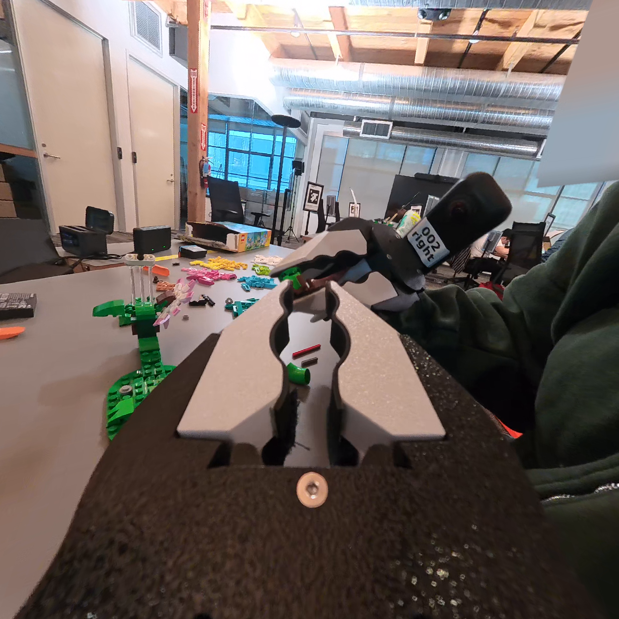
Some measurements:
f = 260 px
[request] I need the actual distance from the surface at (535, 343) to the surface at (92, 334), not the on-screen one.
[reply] roughly 49.0 cm
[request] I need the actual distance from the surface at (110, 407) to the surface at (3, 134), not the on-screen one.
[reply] roughly 436.8 cm
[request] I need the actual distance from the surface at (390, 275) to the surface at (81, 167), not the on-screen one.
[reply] roughly 477.3 cm
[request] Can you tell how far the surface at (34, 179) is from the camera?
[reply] roughly 301.0 cm
